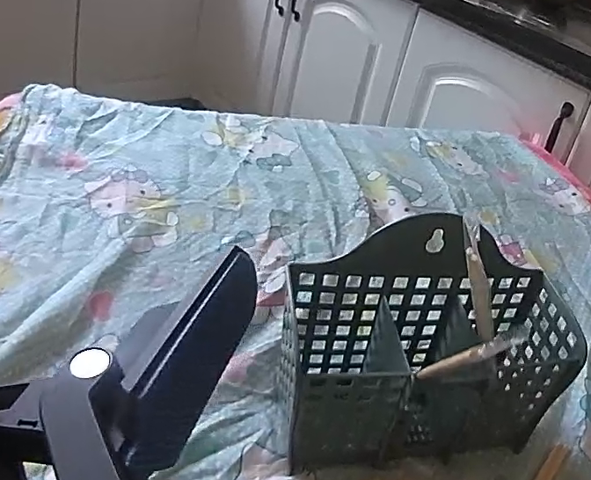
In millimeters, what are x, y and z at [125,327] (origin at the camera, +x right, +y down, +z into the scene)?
(-137, 73, 415)

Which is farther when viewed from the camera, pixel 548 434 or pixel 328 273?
pixel 548 434

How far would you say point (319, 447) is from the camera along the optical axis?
1.079ft

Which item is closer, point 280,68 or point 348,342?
point 348,342

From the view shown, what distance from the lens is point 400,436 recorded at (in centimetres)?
33.2

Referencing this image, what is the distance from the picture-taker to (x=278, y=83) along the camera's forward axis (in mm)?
1389

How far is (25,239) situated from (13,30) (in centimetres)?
110.9

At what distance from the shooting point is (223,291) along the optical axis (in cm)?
11.2

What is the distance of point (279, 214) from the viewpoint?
0.558 meters

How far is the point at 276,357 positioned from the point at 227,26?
4.293 ft

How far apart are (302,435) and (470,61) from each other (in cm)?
79.0

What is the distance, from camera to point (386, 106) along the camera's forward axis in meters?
1.098

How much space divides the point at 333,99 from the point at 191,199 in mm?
759

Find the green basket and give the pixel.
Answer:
(428, 352)

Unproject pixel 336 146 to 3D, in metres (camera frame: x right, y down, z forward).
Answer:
(0.052, -0.119, 0.683)

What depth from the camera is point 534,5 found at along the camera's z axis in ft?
3.126

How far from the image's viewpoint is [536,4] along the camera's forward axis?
3.147 ft

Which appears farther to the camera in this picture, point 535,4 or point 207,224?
point 535,4
